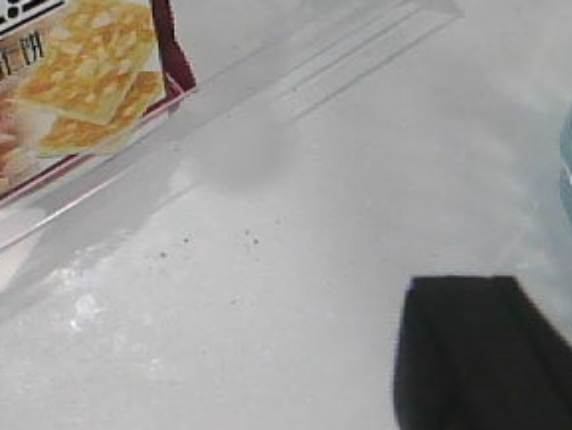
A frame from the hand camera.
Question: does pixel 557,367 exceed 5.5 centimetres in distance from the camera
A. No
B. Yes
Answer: B

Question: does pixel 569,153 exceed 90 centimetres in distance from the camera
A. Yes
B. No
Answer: B

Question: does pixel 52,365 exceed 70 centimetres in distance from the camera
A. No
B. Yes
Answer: A

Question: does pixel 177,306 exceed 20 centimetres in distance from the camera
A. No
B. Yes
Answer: B

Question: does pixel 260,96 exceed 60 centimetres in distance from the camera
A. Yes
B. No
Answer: B

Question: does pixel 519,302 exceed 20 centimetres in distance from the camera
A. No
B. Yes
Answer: A

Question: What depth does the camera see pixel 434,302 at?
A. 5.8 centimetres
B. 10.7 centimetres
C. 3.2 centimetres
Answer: B

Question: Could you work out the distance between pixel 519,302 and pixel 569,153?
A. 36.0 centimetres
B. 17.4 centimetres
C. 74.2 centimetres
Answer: A

